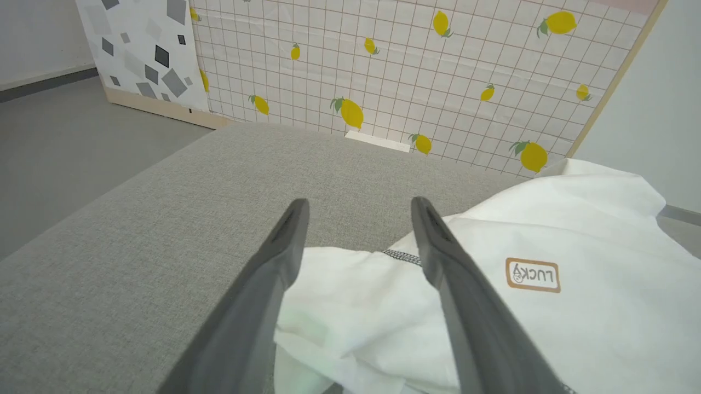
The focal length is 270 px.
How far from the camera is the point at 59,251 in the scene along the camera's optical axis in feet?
0.685

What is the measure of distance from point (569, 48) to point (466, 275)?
34.07 inches

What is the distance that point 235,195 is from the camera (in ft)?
0.937

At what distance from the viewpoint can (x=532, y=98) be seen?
0.740m

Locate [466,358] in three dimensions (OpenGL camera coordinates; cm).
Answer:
(2.8, -4.1, -6.3)

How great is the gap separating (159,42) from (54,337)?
1.128 metres

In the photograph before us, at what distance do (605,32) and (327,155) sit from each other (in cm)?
77.5

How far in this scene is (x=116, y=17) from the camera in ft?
3.073

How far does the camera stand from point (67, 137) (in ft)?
3.249

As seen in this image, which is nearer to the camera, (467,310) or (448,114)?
(467,310)

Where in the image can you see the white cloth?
(547, 328)

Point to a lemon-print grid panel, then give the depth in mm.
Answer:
[383, 65], 800 mm

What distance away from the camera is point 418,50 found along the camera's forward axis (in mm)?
754

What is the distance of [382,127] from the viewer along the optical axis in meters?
0.909

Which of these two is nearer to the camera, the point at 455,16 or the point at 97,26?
the point at 455,16

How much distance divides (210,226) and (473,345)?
9.47 inches

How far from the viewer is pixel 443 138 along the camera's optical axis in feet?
2.866

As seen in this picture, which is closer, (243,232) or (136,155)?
(243,232)

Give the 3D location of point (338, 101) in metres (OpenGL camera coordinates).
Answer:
(-0.036, 0.287, -0.902)
